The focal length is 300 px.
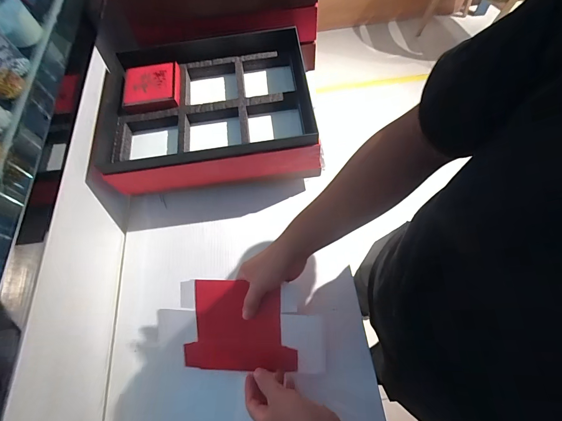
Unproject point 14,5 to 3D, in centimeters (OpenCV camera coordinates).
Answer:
(-39.3, -30.3, 43.7)

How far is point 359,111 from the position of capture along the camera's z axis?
83.83 inches

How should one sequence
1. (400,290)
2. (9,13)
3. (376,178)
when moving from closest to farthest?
(376,178), (400,290), (9,13)

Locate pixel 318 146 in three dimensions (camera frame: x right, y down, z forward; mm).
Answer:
(59, -101, 470)

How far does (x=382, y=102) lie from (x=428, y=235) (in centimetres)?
198.7

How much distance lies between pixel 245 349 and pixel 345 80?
1945 millimetres

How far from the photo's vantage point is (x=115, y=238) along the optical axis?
552 millimetres

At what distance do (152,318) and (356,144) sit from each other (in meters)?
2.085

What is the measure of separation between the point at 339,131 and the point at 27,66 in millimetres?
1959

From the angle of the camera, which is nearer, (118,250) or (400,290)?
(400,290)

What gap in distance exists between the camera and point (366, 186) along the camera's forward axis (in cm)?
35.3

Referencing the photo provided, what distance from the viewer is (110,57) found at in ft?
1.813

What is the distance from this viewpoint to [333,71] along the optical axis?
1.970 metres

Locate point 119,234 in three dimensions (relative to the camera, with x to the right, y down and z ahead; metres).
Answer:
(-0.302, 0.044, 0.556)

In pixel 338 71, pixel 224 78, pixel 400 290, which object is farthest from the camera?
pixel 338 71

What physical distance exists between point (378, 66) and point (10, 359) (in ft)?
7.323

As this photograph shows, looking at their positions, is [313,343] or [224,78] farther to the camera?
[224,78]

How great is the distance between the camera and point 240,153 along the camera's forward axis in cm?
46.4

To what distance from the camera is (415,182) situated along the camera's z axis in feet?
1.156

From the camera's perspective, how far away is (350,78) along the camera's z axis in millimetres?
1981

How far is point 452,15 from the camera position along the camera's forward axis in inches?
84.92

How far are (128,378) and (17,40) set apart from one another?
1.805 feet

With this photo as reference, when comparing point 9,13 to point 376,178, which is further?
point 9,13
